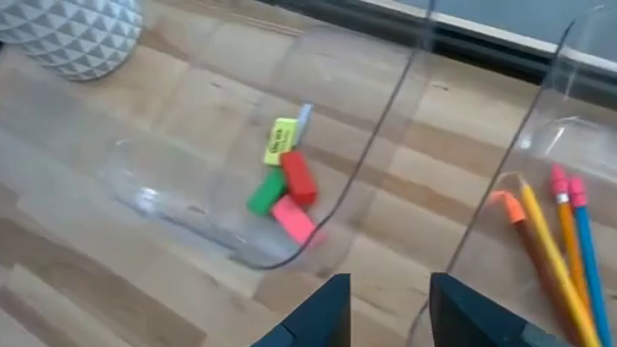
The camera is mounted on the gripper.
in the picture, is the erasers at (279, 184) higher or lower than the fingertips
higher

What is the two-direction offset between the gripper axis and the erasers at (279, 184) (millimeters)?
left by 81 millimeters / down by 38 millimeters

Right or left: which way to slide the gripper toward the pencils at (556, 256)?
right

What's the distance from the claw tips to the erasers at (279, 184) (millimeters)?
268 millimeters

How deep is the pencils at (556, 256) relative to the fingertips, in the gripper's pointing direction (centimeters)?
17.3 centimeters

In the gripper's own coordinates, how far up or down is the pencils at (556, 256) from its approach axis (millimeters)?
down by 72 millimeters

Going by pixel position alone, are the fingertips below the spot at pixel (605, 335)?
no

